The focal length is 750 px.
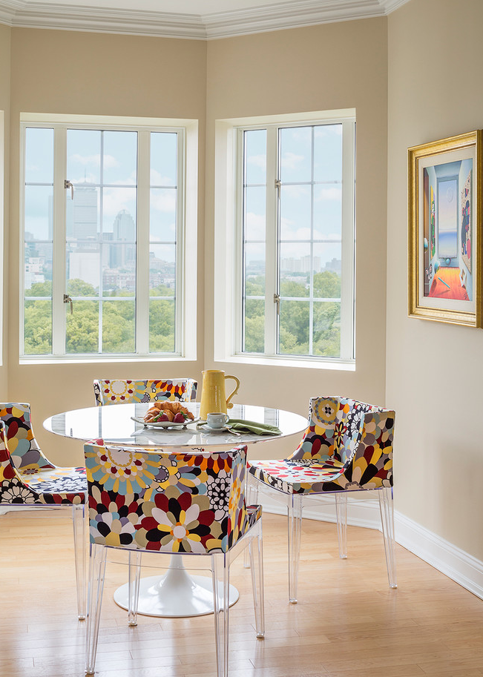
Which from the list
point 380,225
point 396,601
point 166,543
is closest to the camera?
point 166,543

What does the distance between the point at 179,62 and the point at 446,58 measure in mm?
1687

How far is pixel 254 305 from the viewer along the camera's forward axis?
4.72 meters

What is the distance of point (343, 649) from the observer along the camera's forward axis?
2.74 meters

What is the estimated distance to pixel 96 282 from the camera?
15.3 ft

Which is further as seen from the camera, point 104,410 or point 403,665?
point 104,410

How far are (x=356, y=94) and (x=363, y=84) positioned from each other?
64 mm

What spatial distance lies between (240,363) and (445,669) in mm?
2334

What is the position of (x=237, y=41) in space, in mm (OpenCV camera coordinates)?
(-22, -1755, 4470)

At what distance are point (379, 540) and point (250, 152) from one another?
2437 millimetres

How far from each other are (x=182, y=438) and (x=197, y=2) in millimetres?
2653

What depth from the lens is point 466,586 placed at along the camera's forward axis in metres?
3.33

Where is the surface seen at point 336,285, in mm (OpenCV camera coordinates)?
(567, -319, 4499)

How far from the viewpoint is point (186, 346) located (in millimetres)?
4740

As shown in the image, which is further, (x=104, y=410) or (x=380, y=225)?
(x=380, y=225)

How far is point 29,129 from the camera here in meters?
4.54

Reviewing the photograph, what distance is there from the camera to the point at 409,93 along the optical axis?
3892mm

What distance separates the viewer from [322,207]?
14.8 feet

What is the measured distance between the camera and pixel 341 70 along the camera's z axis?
13.9 feet

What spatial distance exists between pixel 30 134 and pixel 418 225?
238 centimetres

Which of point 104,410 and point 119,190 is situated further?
point 119,190

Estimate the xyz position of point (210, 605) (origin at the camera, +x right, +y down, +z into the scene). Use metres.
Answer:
(-0.13, 1.10, 3.09)

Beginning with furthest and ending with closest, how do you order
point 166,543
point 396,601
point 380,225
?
point 380,225 > point 396,601 > point 166,543
